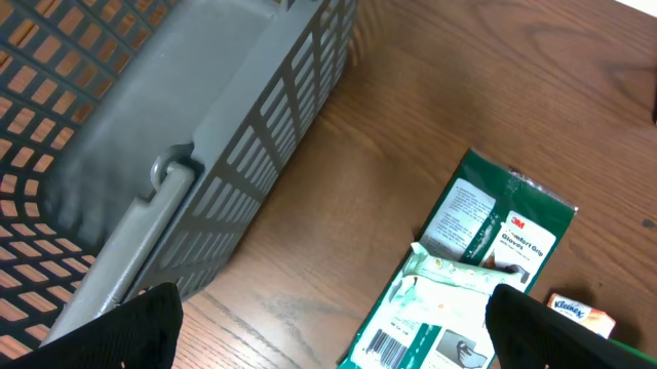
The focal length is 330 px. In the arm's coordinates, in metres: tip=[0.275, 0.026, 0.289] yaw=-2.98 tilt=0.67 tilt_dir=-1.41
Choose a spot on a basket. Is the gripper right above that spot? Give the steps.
Basket: pixel (160, 106)
Where the gripper would land: (328, 269)
Offset right in the picture ≈ -0.205 m
Offset up in the picture ≈ 0.189 m
Picture right, in the arm's axes = (cos(yaw), sin(yaw)) = (cos(-2.98), sin(-2.98)) = (-0.987, -0.161)
Picture up, in the arm's axes = (-sin(yaw), cos(yaw)) = (0.161, -0.987)
Move = offset right * picture right + offset up * picture up = -0.205 * (-0.987, -0.161) + 0.189 * (0.161, -0.987) = (0.233, -0.154) m
Target = tip + move = (0.275, 0.026) + (0.233, -0.154) = (0.508, -0.128) m
Distance to move = sqrt(0.233^2 + (-0.154)^2) = 0.279 m
Lined up (within 0.02 m)? 0.279 >= 0.02, so no
